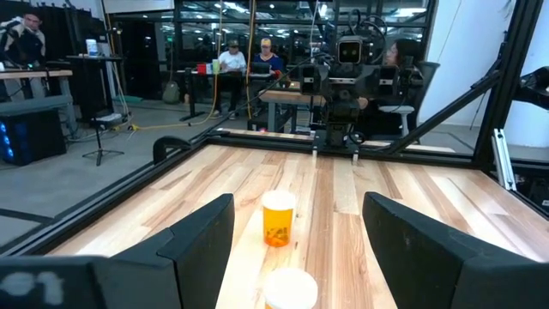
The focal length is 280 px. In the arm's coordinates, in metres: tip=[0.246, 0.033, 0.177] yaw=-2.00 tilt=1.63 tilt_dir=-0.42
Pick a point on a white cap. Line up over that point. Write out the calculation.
White cap: pixel (290, 287)
Going straight down, the gripper lands: below the picture
Offset right in the picture ≈ 0.008 m
Offset up in the picture ≈ 0.089 m
Picture right, in the arm's axes = (cos(yaw), sin(yaw)) = (cos(-2.00), sin(-2.00)) = (-0.416, -0.909)
Picture up, in the arm's axes = (-sin(yaw), cos(yaw)) = (0.909, -0.416)
Move = offset right × picture right + offset up × picture up = 0.008 × (-0.416, -0.909) + 0.089 × (0.909, -0.416) = (0.078, -0.044) m
Goal = tip + move = (0.246, 0.033) + (0.078, -0.044) = (0.324, -0.011) m
Distance to move = √(0.078² + (-0.044)²) = 0.090 m
Lined up already (within 0.02 m)? 0.090 ≥ 0.02, so no
